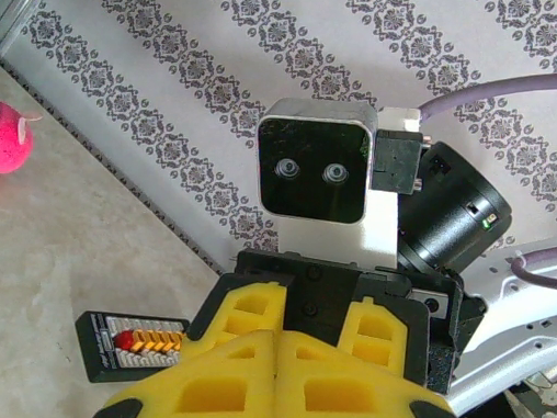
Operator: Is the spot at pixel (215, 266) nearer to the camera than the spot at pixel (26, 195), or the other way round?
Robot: The spot at pixel (26, 195) is the nearer one.
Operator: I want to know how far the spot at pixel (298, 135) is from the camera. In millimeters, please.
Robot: Looks like 155mm.
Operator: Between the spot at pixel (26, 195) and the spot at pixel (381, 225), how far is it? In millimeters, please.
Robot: My estimate is 474mm.
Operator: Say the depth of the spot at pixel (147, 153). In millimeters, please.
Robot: It's roughly 752mm from the lens.
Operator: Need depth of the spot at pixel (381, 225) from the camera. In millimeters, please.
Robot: 168mm from the camera.
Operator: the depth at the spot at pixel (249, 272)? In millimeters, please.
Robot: Around 174mm.
